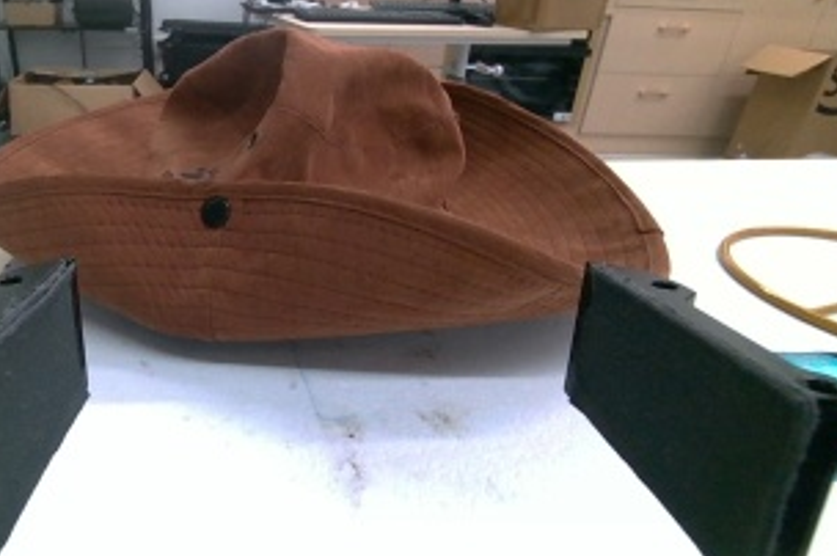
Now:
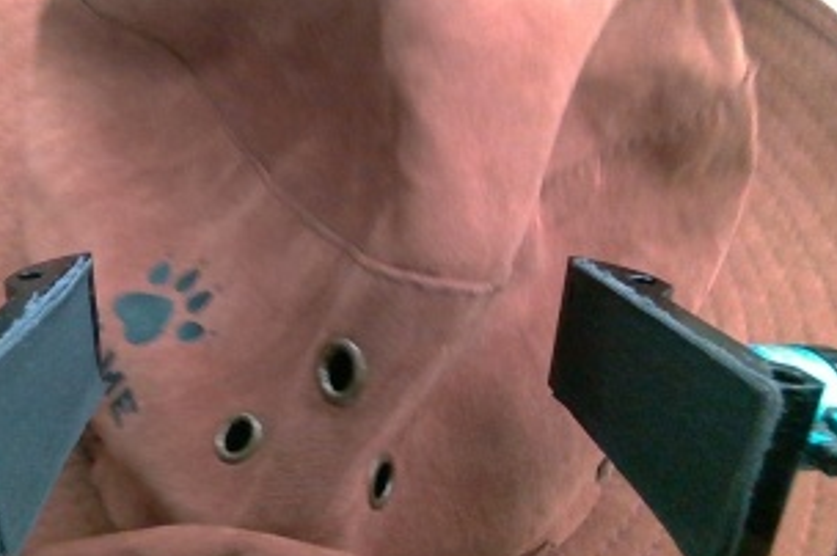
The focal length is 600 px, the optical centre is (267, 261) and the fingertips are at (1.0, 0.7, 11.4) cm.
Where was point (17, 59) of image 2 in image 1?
[146, 131]
